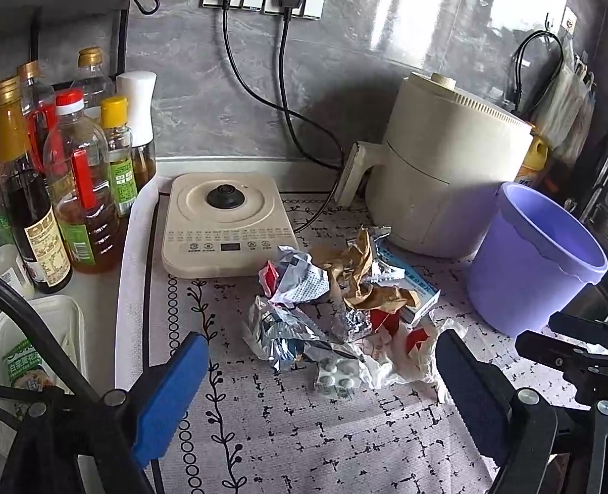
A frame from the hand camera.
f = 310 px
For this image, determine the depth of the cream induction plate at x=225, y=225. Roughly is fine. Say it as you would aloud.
Forty centimetres
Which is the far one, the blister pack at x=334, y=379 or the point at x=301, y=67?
The point at x=301, y=67
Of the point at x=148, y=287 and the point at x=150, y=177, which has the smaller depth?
The point at x=148, y=287
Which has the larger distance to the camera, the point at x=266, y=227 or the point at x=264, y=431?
The point at x=266, y=227
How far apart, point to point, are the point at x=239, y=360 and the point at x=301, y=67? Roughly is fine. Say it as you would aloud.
Forty-three centimetres
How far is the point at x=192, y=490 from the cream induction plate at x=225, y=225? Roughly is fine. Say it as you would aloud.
Thirty-one centimetres
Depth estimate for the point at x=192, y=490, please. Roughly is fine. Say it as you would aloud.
Eighteen centimetres
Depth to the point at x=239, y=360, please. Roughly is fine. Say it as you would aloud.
Twenty-nine centimetres
